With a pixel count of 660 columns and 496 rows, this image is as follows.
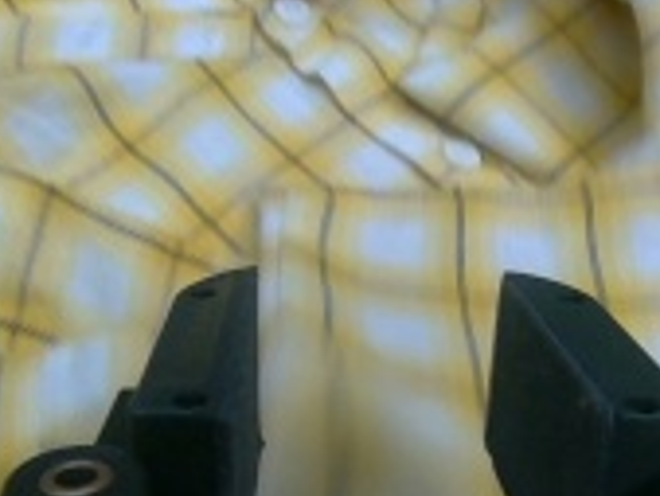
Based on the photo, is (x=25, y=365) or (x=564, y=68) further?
(x=564, y=68)

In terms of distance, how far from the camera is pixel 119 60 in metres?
0.215

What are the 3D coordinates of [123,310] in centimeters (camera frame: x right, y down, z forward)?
(-4.2, 1.3, 16.9)

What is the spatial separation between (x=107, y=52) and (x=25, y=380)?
3.73 inches

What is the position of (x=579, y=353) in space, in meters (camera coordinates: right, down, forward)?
(0.025, 0.011, 0.085)

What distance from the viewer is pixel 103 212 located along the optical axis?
0.182 metres

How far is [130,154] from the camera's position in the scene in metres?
0.203

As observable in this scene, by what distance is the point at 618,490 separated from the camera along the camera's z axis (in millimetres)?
75

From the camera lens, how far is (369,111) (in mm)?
228

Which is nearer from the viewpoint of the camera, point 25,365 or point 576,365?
point 576,365

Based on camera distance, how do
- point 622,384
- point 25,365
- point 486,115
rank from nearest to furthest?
point 622,384, point 25,365, point 486,115

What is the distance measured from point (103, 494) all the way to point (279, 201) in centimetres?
13.1

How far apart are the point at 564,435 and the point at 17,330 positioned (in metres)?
0.117

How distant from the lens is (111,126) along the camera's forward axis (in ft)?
0.680

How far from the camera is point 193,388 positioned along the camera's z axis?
0.077 meters

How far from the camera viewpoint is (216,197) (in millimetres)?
200

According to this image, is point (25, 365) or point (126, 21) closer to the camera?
point (25, 365)

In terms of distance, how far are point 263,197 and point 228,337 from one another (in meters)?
0.113

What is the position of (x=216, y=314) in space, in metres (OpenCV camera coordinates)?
(-0.012, 0.007, 0.093)

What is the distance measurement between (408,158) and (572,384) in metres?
0.142

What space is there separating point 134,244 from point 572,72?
0.136m

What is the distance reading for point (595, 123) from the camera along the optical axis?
0.234 meters

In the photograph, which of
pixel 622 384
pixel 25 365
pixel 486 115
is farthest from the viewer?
pixel 486 115
